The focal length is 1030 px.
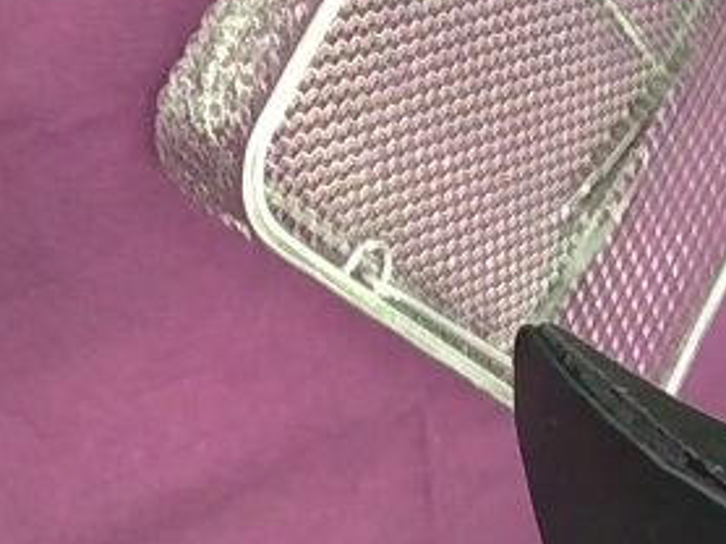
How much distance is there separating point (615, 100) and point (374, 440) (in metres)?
0.184

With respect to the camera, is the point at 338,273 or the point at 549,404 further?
the point at 338,273

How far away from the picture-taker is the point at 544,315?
0.465 meters

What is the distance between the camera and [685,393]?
57.4 centimetres

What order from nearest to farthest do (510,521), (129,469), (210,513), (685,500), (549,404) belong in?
(685,500)
(549,404)
(129,469)
(210,513)
(510,521)

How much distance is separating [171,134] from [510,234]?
0.182 metres

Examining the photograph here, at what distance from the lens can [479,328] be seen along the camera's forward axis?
17.48 inches

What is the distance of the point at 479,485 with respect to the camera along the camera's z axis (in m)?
0.475

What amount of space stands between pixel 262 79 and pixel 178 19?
0.058 meters

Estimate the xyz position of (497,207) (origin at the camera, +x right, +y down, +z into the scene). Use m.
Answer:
(0.055, -0.027, 0.431)

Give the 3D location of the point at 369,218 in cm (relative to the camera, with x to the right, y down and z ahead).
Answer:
(0.2, -2.0, 38.7)

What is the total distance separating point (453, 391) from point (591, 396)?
0.330m

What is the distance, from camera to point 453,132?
1.323 ft

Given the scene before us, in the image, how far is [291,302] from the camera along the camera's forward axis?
1.221ft

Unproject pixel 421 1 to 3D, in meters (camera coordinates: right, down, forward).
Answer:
(0.021, -0.099, 0.375)

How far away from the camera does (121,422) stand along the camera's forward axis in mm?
338

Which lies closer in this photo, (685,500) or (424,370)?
(685,500)

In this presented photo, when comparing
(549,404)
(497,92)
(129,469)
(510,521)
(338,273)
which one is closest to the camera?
(549,404)

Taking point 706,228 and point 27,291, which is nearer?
point 27,291

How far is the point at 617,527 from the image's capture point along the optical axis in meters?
0.109

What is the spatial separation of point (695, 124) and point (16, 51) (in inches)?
12.46

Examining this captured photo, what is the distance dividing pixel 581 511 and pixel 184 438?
9.92 inches

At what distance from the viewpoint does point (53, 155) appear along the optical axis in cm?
29.7
